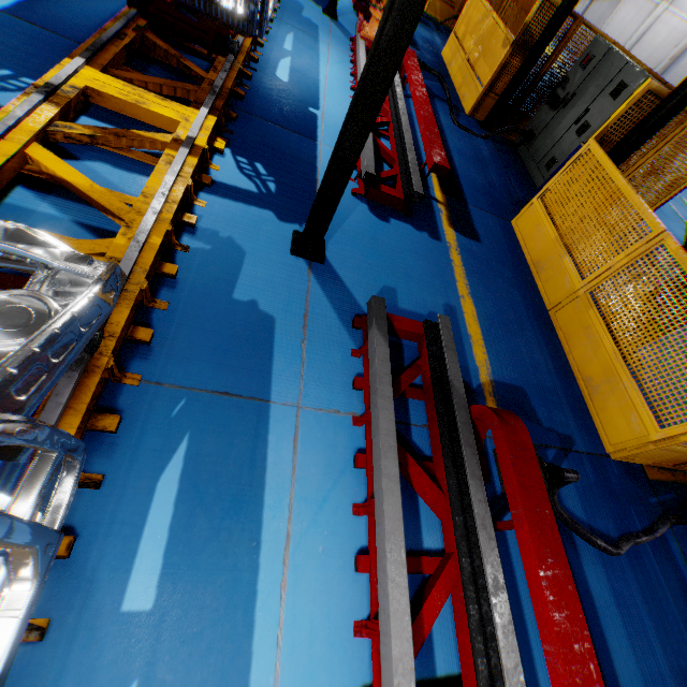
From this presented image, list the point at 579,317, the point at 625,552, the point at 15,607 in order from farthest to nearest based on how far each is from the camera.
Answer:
the point at 579,317 > the point at 625,552 > the point at 15,607

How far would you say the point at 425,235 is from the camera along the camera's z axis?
4.67 m

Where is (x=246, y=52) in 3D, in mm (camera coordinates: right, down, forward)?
(-1413, -4239, 4996)

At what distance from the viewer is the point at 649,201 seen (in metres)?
5.66

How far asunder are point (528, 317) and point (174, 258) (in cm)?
427

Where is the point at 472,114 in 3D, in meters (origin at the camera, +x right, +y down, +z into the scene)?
(3.10, -5.50, 8.24)

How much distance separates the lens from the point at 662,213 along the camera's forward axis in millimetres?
10547

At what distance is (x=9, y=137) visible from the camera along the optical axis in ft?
8.78

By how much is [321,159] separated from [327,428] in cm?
375

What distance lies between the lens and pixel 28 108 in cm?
285

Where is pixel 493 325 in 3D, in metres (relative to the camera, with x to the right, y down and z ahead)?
(1.82, -0.22, 4.18)

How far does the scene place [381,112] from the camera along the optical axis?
6113mm

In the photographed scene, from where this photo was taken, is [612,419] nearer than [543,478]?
No

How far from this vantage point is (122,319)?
2.28m

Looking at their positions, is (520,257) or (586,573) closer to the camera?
(586,573)

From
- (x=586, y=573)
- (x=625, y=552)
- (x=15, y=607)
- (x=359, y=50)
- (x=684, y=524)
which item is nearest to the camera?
(x=15, y=607)

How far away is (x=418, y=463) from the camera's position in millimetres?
2727

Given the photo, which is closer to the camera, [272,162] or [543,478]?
[543,478]

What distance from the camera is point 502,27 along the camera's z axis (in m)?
7.53

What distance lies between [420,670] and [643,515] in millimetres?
2934

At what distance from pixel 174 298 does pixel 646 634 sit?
4.68 m

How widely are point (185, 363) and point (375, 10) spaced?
8.02 meters

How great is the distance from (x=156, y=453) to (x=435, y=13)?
17127 mm
